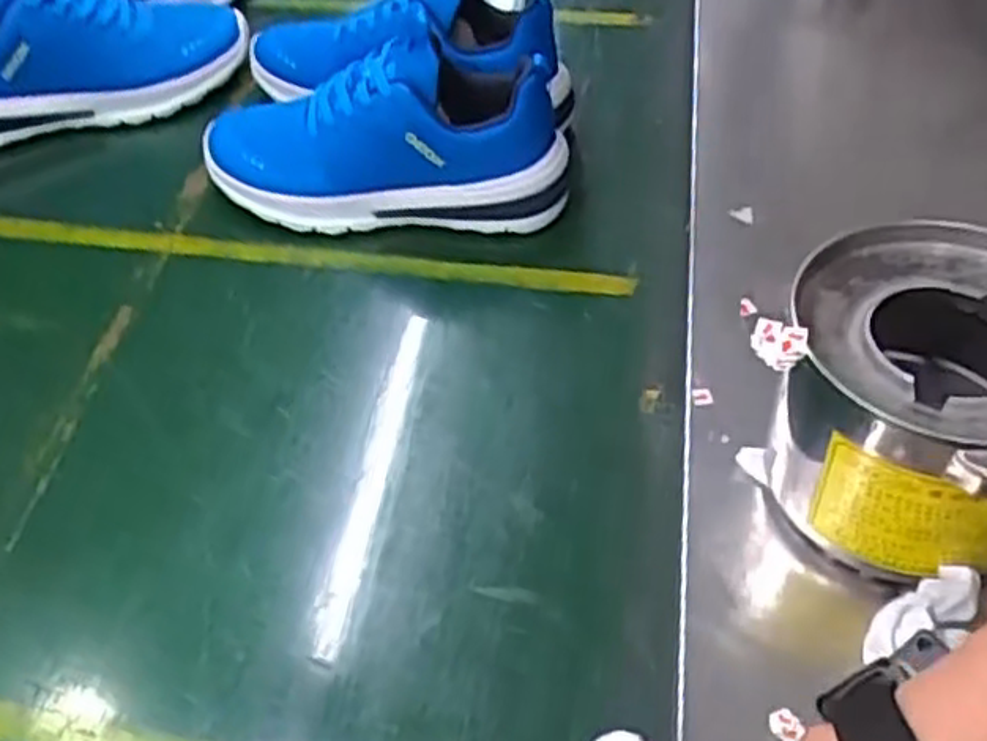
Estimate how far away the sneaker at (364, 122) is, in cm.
69.8
